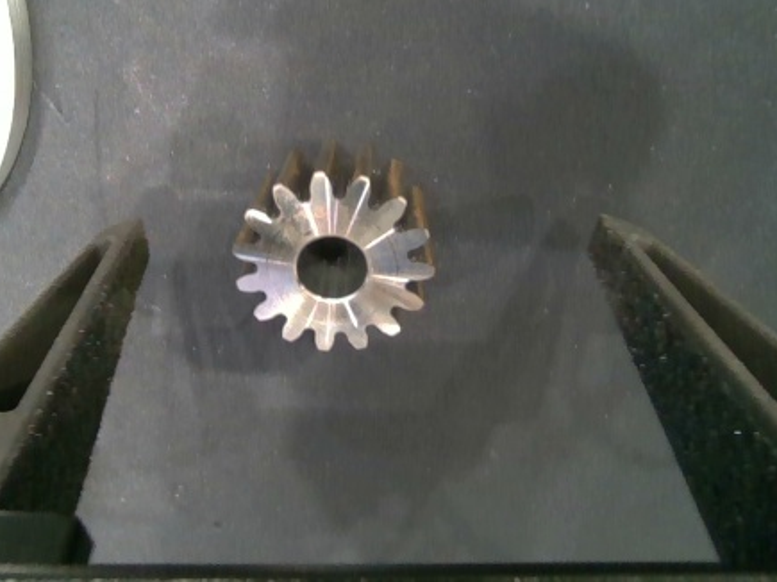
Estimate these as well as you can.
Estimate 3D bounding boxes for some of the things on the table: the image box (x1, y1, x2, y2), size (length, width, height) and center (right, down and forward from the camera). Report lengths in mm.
1. metal gear: [232, 145, 434, 352]; [41, 39, 29]; [-12, -13, 129] mm

